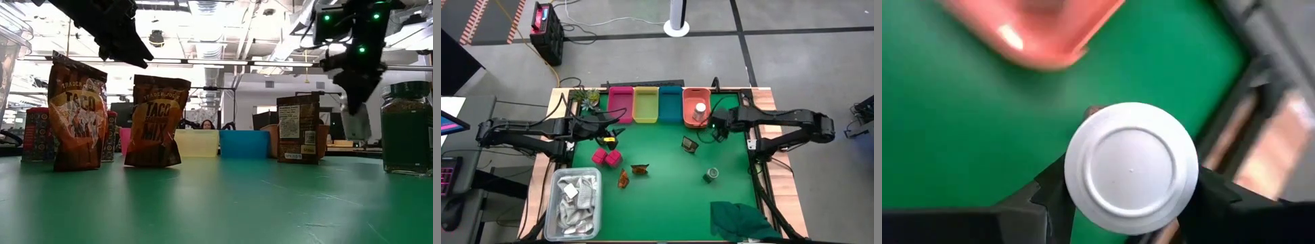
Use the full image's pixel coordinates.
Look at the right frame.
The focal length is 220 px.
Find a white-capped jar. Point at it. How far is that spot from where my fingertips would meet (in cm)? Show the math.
Where the fingertips would meet: pixel (1123, 160), depth: about 10.9 cm
White-capped jar: pixel (1131, 166), depth: about 7.3 cm
Forward = object depth - fingertip depth = 7.3 - 10.9 = -3.6 cm
Right of the fingertips: about -0.1 cm
Down from the fingertips: about -0.4 cm
Straight-line distance = sqrt(forward^2 + right^2 + down^2) = sqrt((-3.6)^2 + (-0.1)^2 + (-0.4)^2) = 3.6 cm
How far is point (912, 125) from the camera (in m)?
0.168
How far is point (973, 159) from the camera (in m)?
0.185
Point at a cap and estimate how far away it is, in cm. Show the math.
Pixel: (1085, 128)
Edge pixels: (1096, 224), (1166, 111)
Apparent span = sqrt((1166 - 1096)^2 + (224 - 111)^2) = 133 px
True span: about 4.6 cm
Distance from the camera = focal length * true span / apparent span = 220 * 4.6 / 133 = 7.6 cm
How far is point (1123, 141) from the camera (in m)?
0.074
